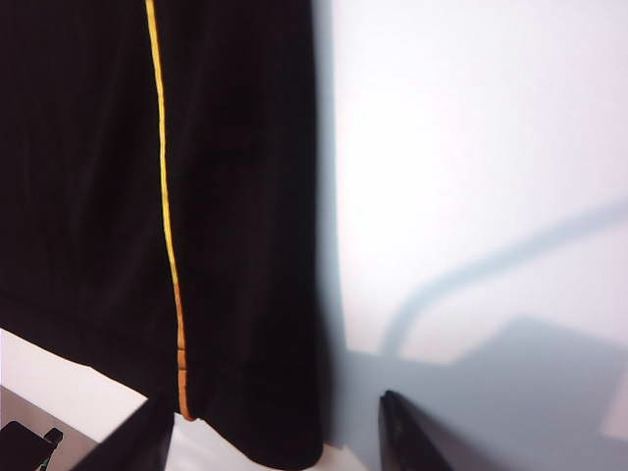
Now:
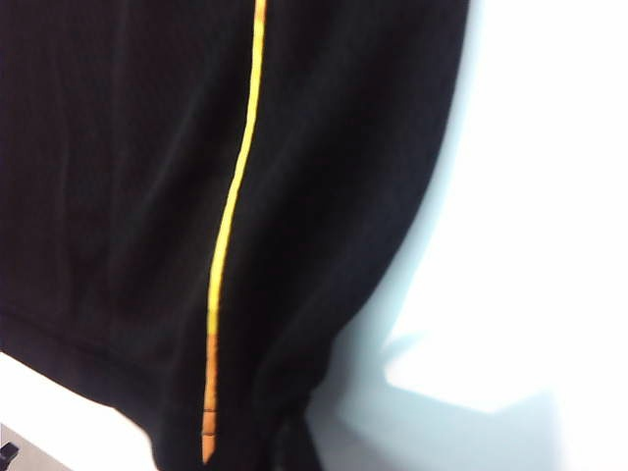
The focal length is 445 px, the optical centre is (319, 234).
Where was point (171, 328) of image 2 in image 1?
[126, 290]
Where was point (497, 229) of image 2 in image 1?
[369, 164]
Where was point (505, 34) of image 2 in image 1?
out of view
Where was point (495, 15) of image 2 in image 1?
out of view
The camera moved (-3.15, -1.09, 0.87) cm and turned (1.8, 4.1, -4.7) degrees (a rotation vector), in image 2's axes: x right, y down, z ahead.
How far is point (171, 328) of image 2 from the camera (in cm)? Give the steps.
In image 1: (126, 290)
Lens distortion: small
Corrected for the turn = (126, 290) rotated by (-1.8, -4.1, 4.7) degrees = (81, 288)
Disparity in x = 81 − 171 = -90 px
Pixels from centre = 81 − 319 = -238 px
Depth = (focal length × move right − pixels from centre × move ahead) / disparity = (445 × (-3.15) − (-238) × 0.87) / (-90) = (-1401.75 − (-207.06)) / (-90) = -1194.69 / (-90) = 13.3 cm
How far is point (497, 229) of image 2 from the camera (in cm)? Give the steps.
In image 1: (369, 164)
Lens distortion: small
Corrected for the turn = (369, 164) rotated by (-1.8, -4.1, 4.7) degrees = (342, 182)
Disparity in x = 342 − 497 = -155 px
Pixels from centre = 342 − 319 = 23 px
Depth = (focal length × move right − pixels from centre × move ahead) / disparity = (445 × (-3.15) − 23 × 0.87) / (-155) = (-1401.75 − 20.01) / (-155) = -1421.76 / (-155) = 9.2 cm
